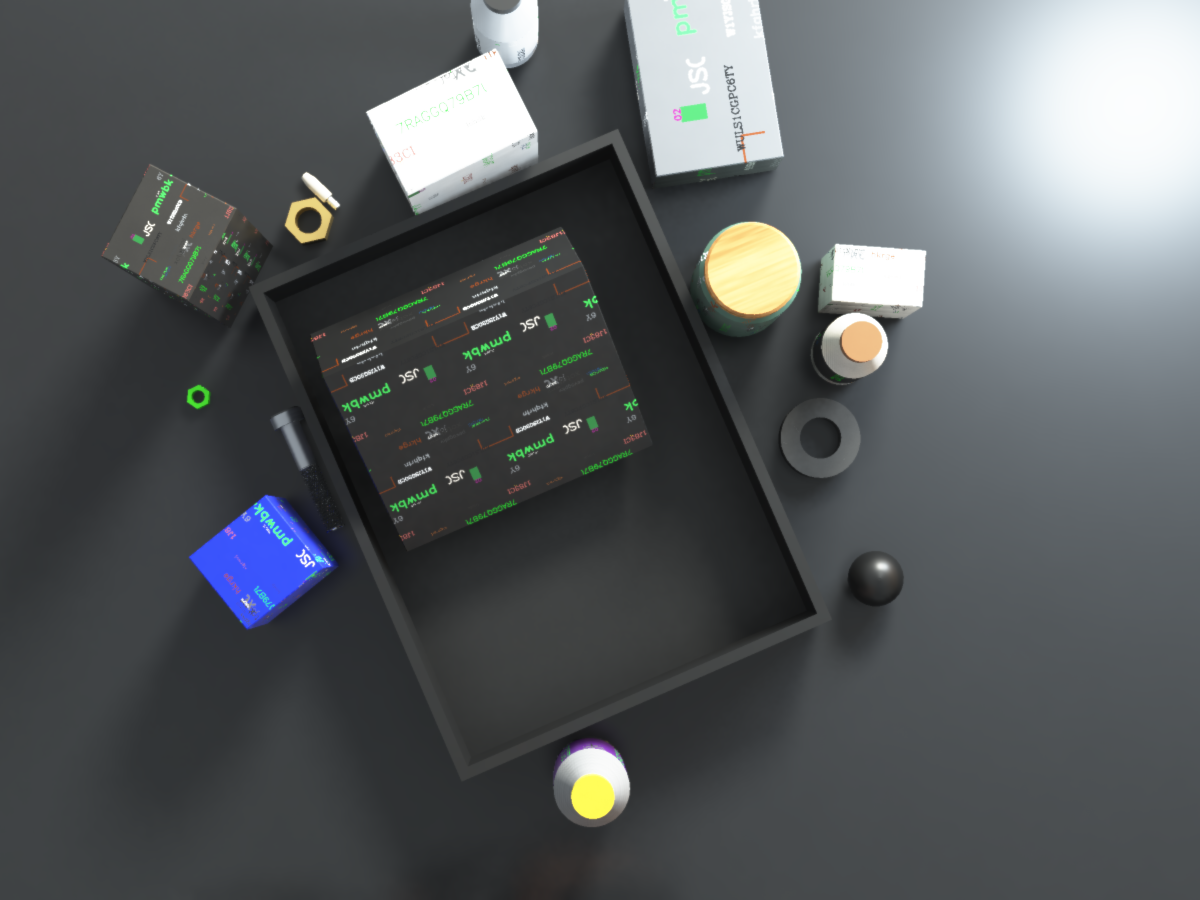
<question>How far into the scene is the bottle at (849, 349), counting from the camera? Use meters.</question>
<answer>1.67</answer>
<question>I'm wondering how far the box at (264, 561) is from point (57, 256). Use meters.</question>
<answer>0.32</answer>
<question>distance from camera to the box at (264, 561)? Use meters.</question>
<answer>1.66</answer>
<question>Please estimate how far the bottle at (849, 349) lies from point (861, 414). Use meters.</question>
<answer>0.13</answer>
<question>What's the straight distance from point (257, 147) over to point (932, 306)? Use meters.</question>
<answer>0.54</answer>
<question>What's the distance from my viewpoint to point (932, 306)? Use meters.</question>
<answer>1.80</answer>
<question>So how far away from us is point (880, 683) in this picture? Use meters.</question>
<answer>1.79</answer>
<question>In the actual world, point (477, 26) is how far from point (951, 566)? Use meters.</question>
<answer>0.55</answer>
